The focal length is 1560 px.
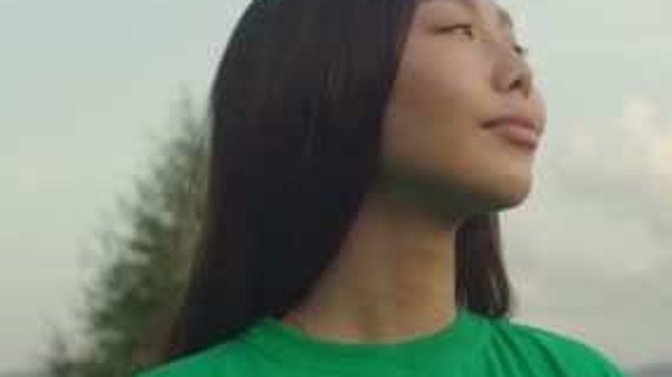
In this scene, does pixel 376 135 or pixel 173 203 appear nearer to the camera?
pixel 376 135

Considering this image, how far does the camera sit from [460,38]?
262cm

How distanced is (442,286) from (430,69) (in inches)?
15.1

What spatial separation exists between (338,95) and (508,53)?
305 millimetres

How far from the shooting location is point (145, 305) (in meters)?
20.7

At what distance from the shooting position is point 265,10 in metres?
2.71

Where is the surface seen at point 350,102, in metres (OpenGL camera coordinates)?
(0.02, 0.14, -2.56)

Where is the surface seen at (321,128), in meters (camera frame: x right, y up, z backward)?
(-0.02, 0.10, -2.57)

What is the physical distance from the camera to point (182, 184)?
69.5 feet

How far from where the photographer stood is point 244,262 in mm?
2710

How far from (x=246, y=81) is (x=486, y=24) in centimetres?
42

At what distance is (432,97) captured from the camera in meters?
2.54

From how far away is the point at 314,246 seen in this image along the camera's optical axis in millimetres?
2650

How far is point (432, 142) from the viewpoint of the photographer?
2.54 m

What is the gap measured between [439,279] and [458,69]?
0.37 m

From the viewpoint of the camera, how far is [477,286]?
2.93 meters

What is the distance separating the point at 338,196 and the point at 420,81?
236mm

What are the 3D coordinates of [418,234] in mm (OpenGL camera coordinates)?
(140, -78, -2651)

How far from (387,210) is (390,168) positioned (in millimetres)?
96

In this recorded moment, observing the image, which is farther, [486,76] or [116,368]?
[116,368]
